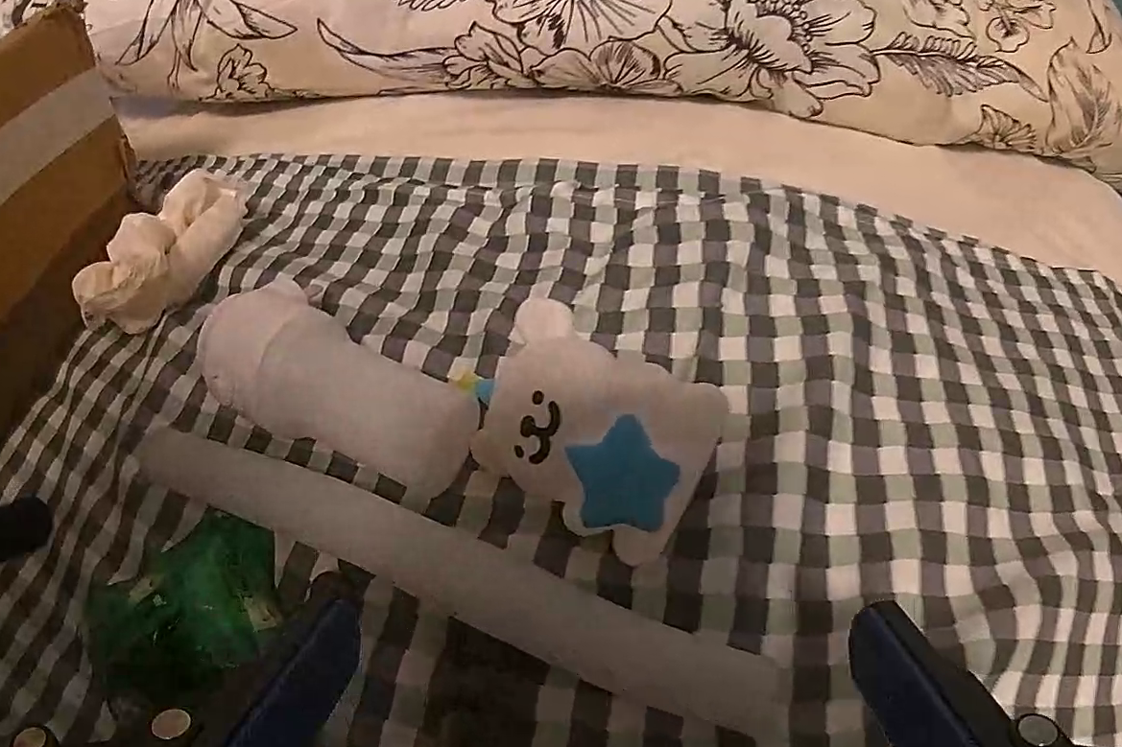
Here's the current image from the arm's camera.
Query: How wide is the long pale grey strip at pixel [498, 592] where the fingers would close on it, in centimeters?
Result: roughly 2 cm
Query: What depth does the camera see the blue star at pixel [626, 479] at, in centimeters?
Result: That's 14 cm.
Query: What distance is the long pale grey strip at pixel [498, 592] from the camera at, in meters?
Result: The long pale grey strip at pixel [498, 592] sits about 0.14 m away.
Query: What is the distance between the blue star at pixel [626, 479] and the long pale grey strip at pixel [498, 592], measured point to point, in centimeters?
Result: Around 4 cm, point to point.
